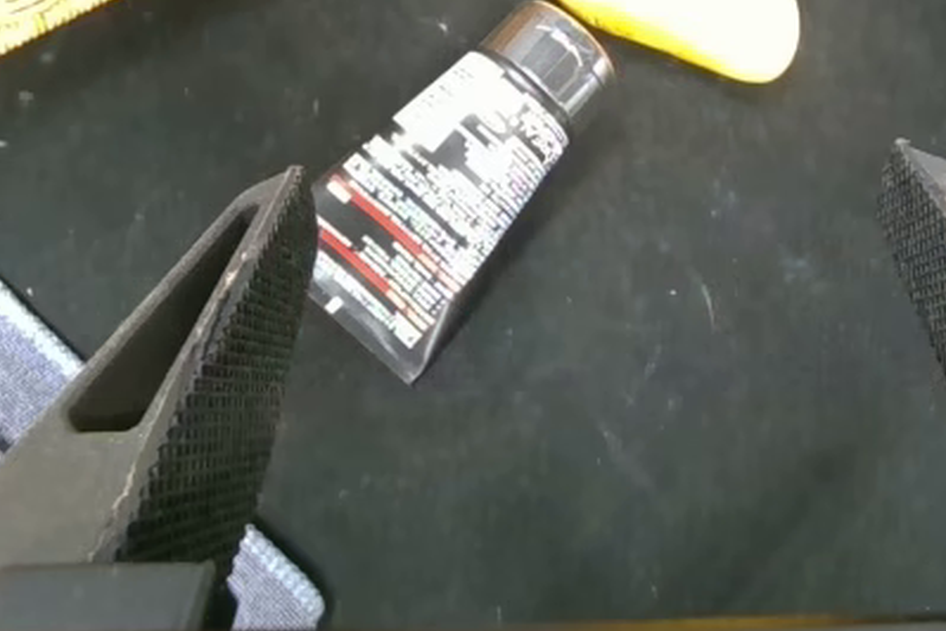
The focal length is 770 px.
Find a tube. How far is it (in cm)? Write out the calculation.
Pixel: (456, 176)
Endpoints: (341, 324), (543, 6)
Span in pixels = sqrt((543 - 341)^2 + (324 - 6)^2) = 377 px
Actual span: about 12.9 cm
Depth = focal length * actual span / span in pixels = 770 * 12.9 / 377 = 26.3 cm
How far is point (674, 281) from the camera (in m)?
0.295
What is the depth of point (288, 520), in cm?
23.6
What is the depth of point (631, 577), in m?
0.256
